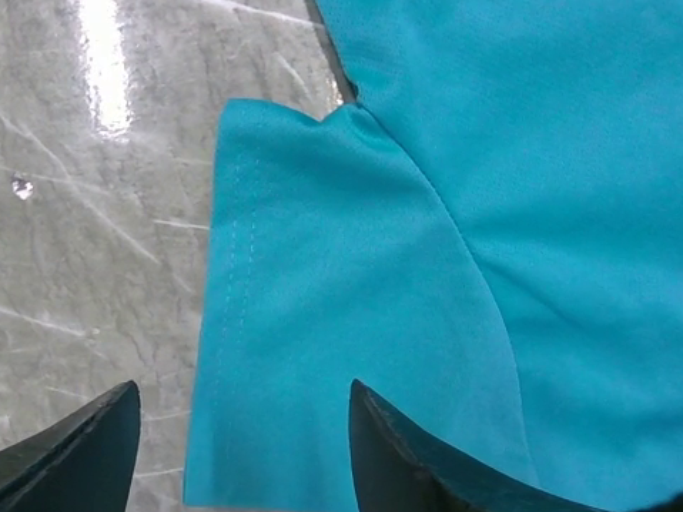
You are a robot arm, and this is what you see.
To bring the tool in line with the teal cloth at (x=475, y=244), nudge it right.
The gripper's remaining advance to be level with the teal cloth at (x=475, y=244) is 2.7 inches.
